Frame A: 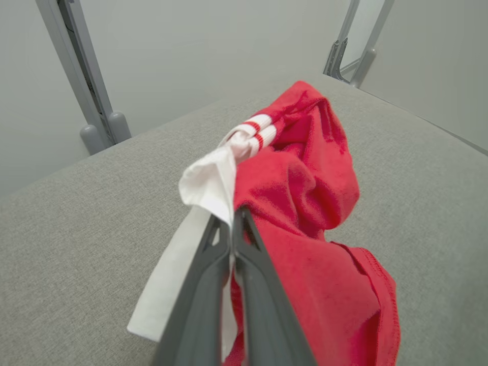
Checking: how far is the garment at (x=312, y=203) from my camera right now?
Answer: 133mm from the camera.
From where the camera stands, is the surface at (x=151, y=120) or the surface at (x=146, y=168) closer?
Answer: Closer: the surface at (x=146, y=168)
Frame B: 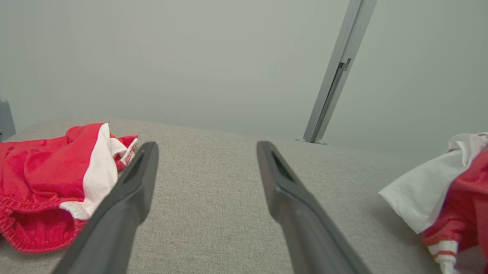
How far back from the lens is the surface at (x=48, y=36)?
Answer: 592mm or so.
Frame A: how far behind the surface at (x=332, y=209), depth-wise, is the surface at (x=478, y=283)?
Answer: The surface at (x=478, y=283) sits 128mm further back.
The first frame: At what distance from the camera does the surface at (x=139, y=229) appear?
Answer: Roughly 250mm.
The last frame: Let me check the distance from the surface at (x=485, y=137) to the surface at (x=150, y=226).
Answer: Approximately 351mm.
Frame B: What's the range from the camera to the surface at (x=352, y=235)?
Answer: Roughly 294mm.
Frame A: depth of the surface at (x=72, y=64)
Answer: 451mm or so.
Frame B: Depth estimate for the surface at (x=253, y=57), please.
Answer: Its depth is about 680mm.
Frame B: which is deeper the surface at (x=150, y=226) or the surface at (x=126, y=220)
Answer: The surface at (x=150, y=226) is the farther one.
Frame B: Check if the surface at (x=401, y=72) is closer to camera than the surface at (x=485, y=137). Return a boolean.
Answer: false
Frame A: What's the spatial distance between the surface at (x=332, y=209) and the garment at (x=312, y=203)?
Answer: About 11mm apart.
